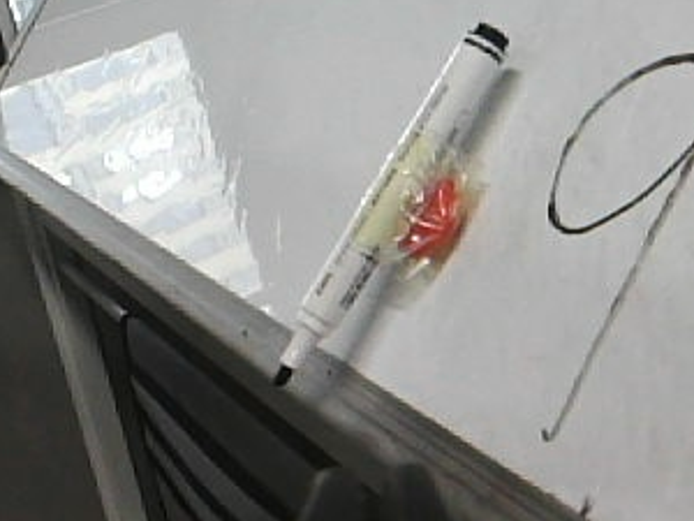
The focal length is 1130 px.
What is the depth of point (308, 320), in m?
0.39
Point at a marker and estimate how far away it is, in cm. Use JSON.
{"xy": [440, 126], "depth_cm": 39.3}
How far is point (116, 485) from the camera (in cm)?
97.5
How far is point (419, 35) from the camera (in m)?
0.45
